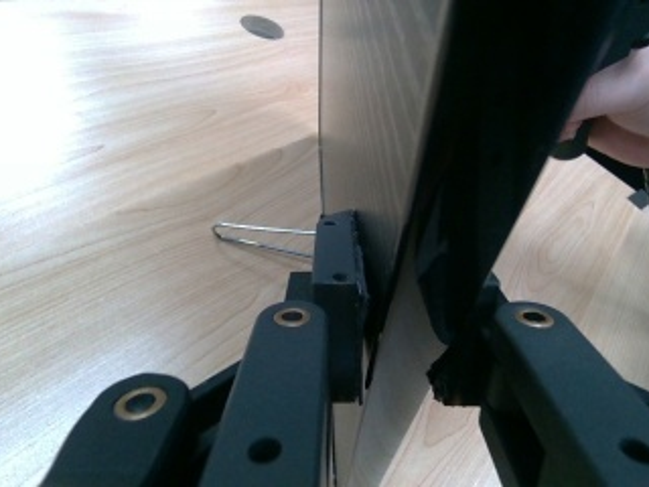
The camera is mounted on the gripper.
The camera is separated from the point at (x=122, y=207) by 28.1 centimeters.
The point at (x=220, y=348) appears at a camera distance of 24.3 centimeters.
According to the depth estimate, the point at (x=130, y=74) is 36.6 centimeters from the camera.
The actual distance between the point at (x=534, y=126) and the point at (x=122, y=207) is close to 27.8 centimeters.
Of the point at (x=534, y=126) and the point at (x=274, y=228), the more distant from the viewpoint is the point at (x=274, y=228).
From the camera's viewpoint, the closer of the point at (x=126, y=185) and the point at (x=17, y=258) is the point at (x=17, y=258).
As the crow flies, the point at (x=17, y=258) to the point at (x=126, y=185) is 7.8 centimeters.
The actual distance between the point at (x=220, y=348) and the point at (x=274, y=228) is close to 9.8 centimeters.
